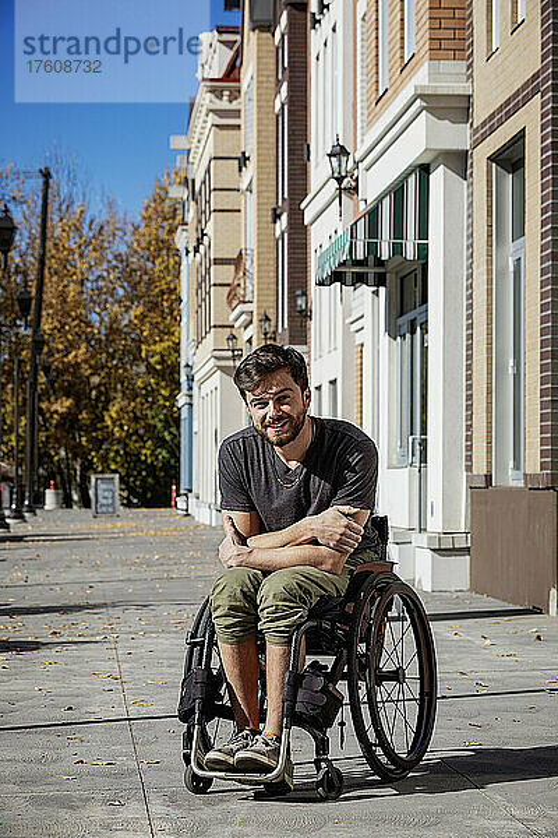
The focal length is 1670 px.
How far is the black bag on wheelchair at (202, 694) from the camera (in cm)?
616.4
